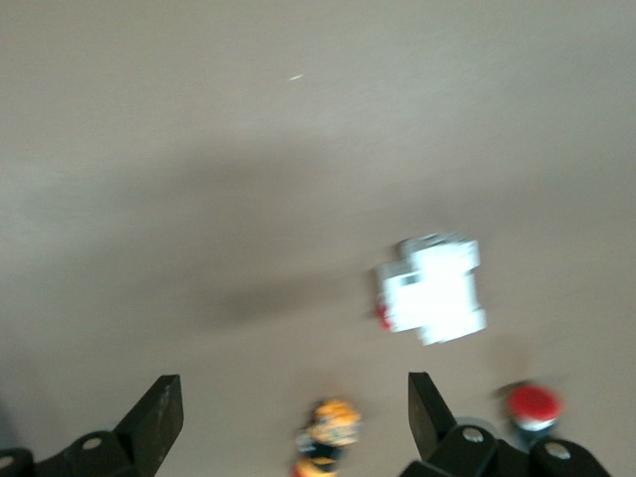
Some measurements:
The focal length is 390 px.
You point straight at the small white block near (x=432, y=288) after moving 96 mm to the right and 9 mm up.
Depth-wise, along the approach, the small white block near (x=432, y=288) lies in front of the fingers by 123 mm.
